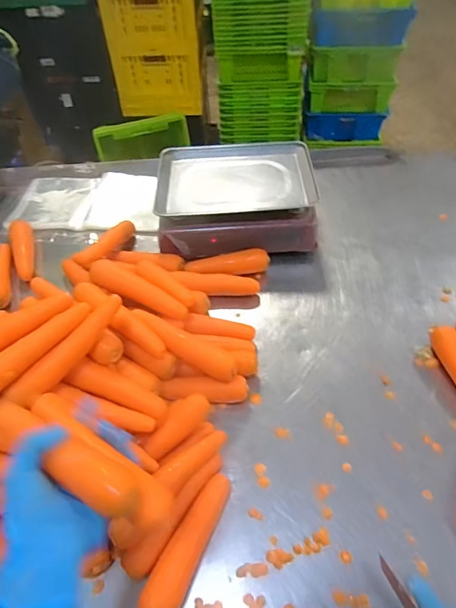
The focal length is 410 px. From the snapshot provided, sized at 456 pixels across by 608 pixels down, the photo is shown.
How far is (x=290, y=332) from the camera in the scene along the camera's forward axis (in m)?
0.731

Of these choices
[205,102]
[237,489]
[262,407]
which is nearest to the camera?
[237,489]

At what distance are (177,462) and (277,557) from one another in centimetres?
17.0

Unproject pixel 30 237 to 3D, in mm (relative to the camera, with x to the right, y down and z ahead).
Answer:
(-437, -147, 893)

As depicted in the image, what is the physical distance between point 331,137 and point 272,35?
53.6cm

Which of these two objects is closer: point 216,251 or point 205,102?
point 216,251

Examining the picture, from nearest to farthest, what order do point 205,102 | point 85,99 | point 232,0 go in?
point 232,0 → point 85,99 → point 205,102

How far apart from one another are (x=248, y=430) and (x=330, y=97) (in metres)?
1.789

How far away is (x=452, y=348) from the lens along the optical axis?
66.1 cm

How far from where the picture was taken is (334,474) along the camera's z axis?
57.3 cm

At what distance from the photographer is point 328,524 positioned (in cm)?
53.3

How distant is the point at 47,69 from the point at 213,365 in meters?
1.792

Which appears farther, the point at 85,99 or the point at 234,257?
the point at 85,99

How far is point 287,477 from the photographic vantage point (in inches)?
22.62

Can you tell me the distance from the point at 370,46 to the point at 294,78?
332 mm

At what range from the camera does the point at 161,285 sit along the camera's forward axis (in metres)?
0.705

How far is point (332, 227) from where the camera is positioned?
2.926 ft

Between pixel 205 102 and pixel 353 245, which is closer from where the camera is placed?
pixel 353 245

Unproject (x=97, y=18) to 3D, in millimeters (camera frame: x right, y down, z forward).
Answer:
(-534, -1173, 1647)

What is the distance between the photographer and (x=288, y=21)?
5.595 feet

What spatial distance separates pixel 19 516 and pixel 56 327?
275 millimetres

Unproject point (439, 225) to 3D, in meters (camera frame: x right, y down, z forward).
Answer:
(0.458, -0.170, 0.880)

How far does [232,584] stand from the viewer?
1.624 ft
